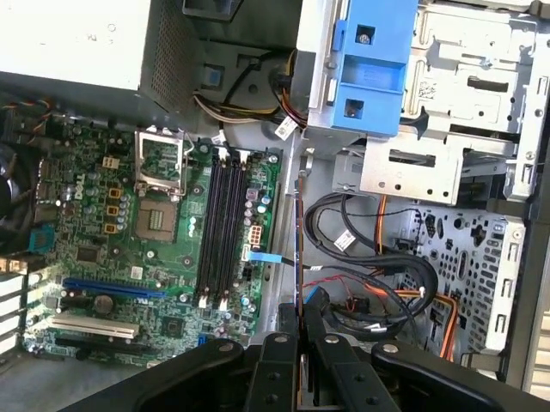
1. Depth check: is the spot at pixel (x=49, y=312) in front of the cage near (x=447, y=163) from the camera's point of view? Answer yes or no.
No.
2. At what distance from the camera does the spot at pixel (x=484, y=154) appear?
~21.4cm.
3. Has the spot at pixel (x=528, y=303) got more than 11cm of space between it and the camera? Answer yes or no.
Yes.
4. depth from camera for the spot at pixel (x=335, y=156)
~32.1cm.
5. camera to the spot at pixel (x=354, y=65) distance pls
~20.2cm.
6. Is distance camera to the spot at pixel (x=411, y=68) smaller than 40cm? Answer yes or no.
Yes.
